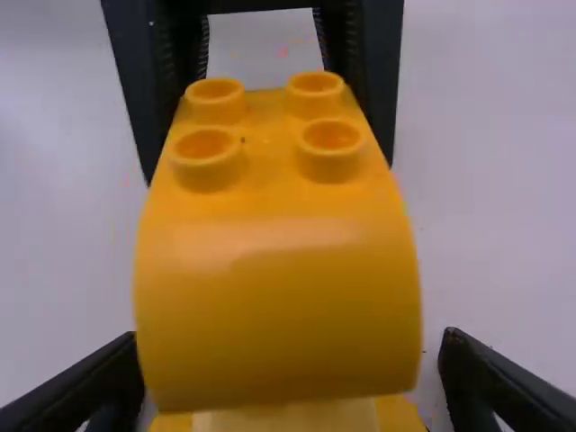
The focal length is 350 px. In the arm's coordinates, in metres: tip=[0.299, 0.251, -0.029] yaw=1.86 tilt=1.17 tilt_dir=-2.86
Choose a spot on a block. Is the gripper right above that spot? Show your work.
Block: pixel (279, 306)
Going straight down, the gripper lands at: (291, 349)
Offset right in the image ~ -0.003 m
Offset up in the image ~ -0.017 m, after correcting for the viewing angle (in raw pixels, the point is above the landing spot)
Image right, in the arm's axes = (cos(yaw), sin(yaw)) = (cos(1.86), sin(1.86)) = (-0.285, 0.958)
Image up, in the arm's axes = (-sin(yaw), cos(yaw)) = (-0.958, -0.285)
Move = offset right * image right + offset up * image up = -0.003 * (-0.285, 0.958) + (-0.017) * (-0.958, -0.285) = (0.017, 0.002) m
Target = tip + move = (0.299, 0.251) + (0.017, 0.002) = (0.316, 0.253) m
Length of the move = sqrt(0.017**2 + 0.002**2) = 0.017 m
Lined up (within 0.02 m)? 0.017 < 0.02, so yes
